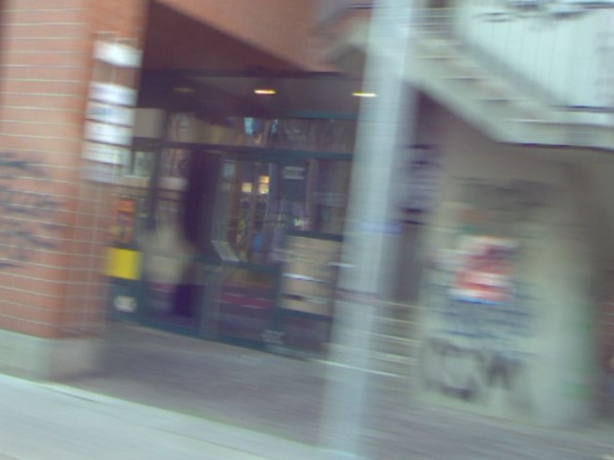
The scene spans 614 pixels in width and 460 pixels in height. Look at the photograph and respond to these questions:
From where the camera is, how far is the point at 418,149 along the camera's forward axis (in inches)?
461

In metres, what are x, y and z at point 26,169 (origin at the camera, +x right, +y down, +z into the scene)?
(-2.59, -0.54, 8.45)

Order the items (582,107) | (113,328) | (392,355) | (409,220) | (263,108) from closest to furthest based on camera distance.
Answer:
1. (582,107)
2. (392,355)
3. (409,220)
4. (113,328)
5. (263,108)

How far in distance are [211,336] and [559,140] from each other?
6176 millimetres

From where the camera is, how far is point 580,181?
8.72 m

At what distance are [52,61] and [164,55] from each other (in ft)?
11.3

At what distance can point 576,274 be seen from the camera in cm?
870

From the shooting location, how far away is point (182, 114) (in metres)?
12.9

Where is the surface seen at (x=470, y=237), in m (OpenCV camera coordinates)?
(1.59, 0.08, 9.12)

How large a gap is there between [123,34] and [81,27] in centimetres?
52

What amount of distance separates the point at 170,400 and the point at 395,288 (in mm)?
4222

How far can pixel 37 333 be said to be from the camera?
27.0ft

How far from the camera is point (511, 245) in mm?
8895

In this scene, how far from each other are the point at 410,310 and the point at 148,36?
4348mm

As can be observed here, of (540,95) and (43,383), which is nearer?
(540,95)

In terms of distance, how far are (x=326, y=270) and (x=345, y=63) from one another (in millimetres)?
2236

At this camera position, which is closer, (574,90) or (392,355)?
(574,90)

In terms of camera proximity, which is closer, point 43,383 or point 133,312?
point 43,383

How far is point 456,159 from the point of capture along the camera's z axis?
9248 millimetres

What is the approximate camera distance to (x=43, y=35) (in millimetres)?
8458

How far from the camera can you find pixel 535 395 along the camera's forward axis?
28.4 feet

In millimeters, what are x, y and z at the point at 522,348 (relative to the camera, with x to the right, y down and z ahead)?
(2024, 1085, 8774)

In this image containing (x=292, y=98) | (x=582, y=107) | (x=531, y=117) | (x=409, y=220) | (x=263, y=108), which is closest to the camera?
(x=582, y=107)
